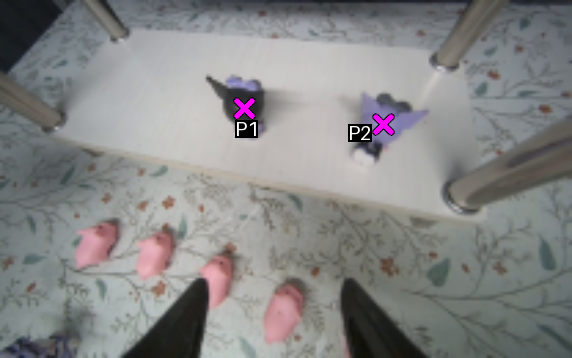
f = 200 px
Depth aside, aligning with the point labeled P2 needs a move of 95mm to the right and 46mm up.
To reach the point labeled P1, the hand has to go left.
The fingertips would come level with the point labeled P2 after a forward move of 109mm.
